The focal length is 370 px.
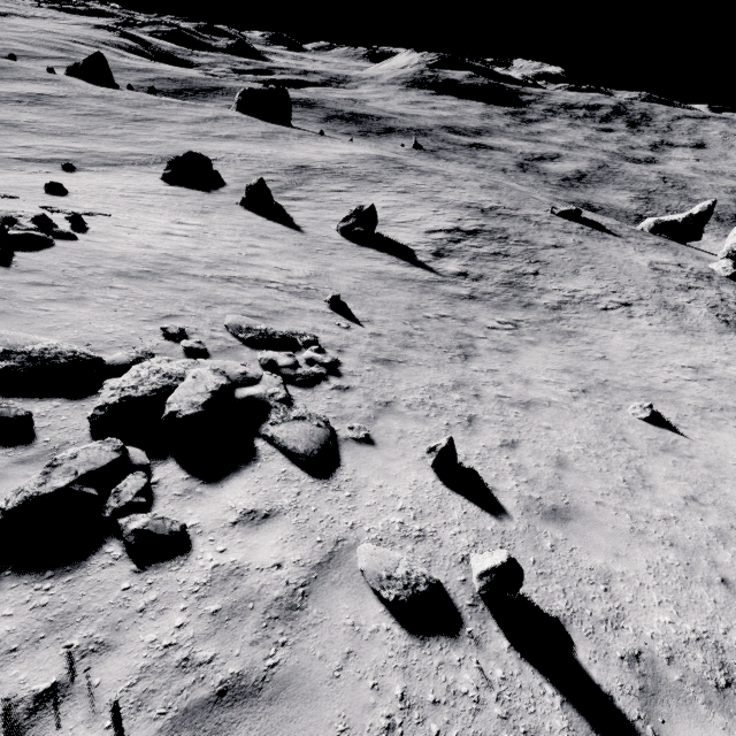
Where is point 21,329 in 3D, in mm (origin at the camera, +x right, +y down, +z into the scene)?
(-7055, -784, 7488)

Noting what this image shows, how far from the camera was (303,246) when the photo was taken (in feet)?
68.5

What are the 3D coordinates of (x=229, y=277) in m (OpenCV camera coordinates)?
(-5.24, -3.41, 13.91)

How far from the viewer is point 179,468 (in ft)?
17.8

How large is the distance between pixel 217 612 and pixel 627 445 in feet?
34.0

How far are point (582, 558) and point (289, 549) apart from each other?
4.78 m

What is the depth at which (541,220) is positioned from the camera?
37.9 metres

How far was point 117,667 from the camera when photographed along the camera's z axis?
10.8 ft

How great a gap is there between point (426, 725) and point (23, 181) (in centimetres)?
3879

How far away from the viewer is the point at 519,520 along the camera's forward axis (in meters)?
6.37

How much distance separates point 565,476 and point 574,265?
970 inches

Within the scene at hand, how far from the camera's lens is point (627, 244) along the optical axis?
3591 centimetres

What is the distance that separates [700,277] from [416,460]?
36746 millimetres

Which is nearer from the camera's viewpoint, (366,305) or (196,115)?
(366,305)

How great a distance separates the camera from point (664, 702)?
4.36 meters

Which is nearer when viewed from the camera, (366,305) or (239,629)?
(239,629)

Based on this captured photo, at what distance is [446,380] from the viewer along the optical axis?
10867mm

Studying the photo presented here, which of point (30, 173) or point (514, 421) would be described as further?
point (30, 173)

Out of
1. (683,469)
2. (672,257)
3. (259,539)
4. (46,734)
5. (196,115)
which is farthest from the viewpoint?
(196,115)

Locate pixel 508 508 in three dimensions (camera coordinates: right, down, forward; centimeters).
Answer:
(251, 251, 655)

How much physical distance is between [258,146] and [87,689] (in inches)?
2379

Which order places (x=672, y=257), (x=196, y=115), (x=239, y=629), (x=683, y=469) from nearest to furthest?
(x=239, y=629)
(x=683, y=469)
(x=672, y=257)
(x=196, y=115)

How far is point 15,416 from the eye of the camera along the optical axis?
5.25 m
